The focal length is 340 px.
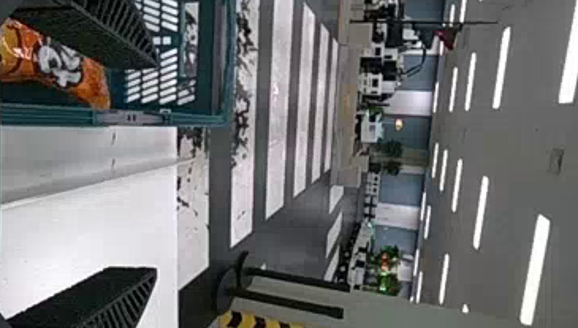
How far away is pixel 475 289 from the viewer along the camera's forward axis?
5.623 metres

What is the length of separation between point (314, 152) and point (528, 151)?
8.864ft

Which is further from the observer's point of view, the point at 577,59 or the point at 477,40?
the point at 477,40

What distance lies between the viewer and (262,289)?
10.254 ft

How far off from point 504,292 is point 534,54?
306.2cm

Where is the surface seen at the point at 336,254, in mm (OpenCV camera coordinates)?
(1221, 2330, 8828)

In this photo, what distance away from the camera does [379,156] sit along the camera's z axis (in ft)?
48.467

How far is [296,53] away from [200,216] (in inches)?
91.38

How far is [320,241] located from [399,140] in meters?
9.403

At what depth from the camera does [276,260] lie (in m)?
3.794

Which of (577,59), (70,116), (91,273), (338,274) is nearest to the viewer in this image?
(70,116)

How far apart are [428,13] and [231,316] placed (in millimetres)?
14338

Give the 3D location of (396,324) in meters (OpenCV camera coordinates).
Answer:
(0.810, 1.207, 2.563)

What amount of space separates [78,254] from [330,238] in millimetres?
7208

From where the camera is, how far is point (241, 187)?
2694 millimetres

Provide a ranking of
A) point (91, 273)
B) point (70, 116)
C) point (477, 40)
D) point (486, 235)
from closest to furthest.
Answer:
1. point (70, 116)
2. point (91, 273)
3. point (486, 235)
4. point (477, 40)

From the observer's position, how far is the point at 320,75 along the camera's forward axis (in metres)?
5.009

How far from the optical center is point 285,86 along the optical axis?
11.513 feet

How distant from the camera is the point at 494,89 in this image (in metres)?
5.922

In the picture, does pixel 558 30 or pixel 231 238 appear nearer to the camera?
pixel 231 238

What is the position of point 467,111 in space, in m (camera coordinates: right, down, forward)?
(4.045, -1.183, 7.767)

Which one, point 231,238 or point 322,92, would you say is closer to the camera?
point 231,238

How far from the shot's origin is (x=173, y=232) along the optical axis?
1.953 feet
